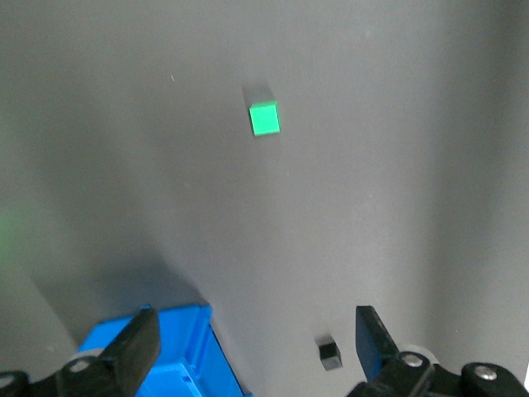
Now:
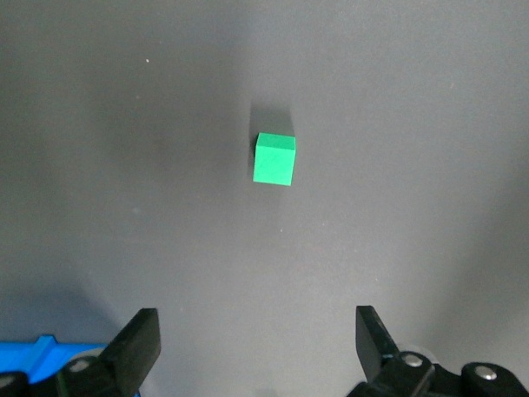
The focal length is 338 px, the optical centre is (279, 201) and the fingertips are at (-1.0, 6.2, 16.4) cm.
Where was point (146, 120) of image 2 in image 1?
[179, 116]
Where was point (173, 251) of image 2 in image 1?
[218, 210]
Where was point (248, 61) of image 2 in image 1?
[232, 59]
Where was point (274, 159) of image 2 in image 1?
[263, 115]
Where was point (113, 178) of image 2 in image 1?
[166, 163]
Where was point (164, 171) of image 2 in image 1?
[198, 148]
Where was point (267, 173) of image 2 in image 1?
[261, 126]
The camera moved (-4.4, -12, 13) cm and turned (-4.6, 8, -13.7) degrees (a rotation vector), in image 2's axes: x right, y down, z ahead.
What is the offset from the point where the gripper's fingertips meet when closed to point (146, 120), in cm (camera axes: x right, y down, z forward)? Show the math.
Same point in image 1: (179, 116)
Lens distortion: small
With the camera's turn undone = (179, 116) rotated by (4.6, -8, 13.7) degrees = (151, 53)
Disparity in y = 53 - 120 = -67 px
Pixels from centre = 53 - 201 = -148 px
Depth = (focal length × move down - pixels from centre × move ahead) / disparity = (338 × (-12) - (-148) × 13) / (-67) = (-4056 - (-1924)) / (-67) = -2132 / (-67) = 31.8 cm
Right of the camera ≈ -12.7 cm
Down from the camera ≈ -7.8 cm
Offset = (right, down, depth) - fingertips = (-12.7, -7.8, 31.8) - (-1.0, 6.2, 16.4) = (-11.7, -14.0, 15.4) cm
Would closing now pinch that exact spot? no
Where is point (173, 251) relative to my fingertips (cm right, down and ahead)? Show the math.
Same point in image 1: (218, 210)
Lens distortion: small
With the camera's turn undone = (218, 210) rotated by (4.6, -8, 13.7) degrees = (171, 162)
Disparity in y = 162 - 251 = -89 px
Pixels from centre = 162 - 201 = -39 px
Depth = (focal length × move down - pixels from centre × move ahead) / disparity = (338 × (-12) - (-39) × 13) / (-89) = (-4056 - (-507)) / (-89) = -3549 / (-89) = 39.9 cm
Right of the camera = (x - centre x) × depth / focal length = (173 - 279) × 39.9 / 338 = -12.5 cm
Down from the camera = (y - centre y) × depth / focal length = (251 - 201) × 39.9 / 338 = 5.9 cm
Offset = (right, down, depth) - fingertips = (-12.5, 5.9, 39.9) - (-1.0, 6.2, 16.4) = (-11.5, -0.3, 23.5) cm
Would closing now pinch that exact spot? no
